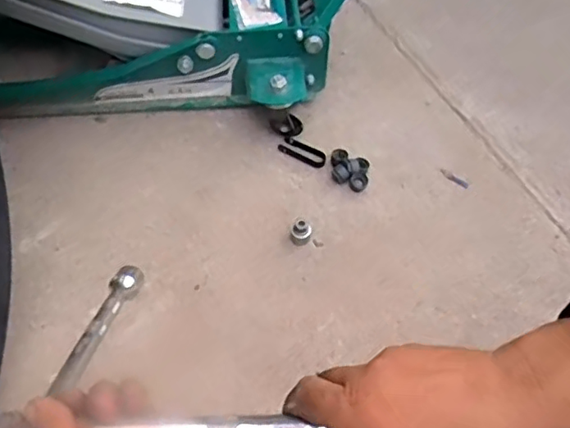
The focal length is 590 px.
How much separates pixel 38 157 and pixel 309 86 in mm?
438

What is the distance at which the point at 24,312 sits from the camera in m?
0.76

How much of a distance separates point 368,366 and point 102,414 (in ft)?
0.52

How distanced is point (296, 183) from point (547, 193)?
15.19 inches

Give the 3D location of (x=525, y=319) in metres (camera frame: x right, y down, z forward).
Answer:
(0.318, 0.139, 0.782)

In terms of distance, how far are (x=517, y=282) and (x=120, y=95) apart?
66.4 cm

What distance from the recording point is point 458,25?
3.584 feet

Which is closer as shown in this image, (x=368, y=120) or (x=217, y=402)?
(x=217, y=402)

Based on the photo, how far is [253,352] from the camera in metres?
0.74

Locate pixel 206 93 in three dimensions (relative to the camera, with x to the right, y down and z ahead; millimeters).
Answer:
(-128, -196, 953)

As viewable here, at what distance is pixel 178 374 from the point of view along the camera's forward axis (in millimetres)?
718

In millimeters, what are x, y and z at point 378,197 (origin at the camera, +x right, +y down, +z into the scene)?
(139, -25, 877)

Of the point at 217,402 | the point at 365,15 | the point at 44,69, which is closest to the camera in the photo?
the point at 217,402

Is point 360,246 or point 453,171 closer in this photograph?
point 360,246

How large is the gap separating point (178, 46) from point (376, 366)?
0.67 m

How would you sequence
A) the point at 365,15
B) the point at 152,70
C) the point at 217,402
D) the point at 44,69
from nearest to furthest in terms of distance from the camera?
the point at 217,402 → the point at 152,70 → the point at 44,69 → the point at 365,15

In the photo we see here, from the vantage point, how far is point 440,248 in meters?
0.83

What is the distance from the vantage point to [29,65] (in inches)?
39.89

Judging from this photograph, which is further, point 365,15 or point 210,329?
point 365,15

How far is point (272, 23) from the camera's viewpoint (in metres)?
0.87

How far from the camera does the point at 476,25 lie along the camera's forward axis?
1.10m

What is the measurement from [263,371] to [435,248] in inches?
11.76

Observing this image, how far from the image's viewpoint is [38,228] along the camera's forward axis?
82.6 centimetres
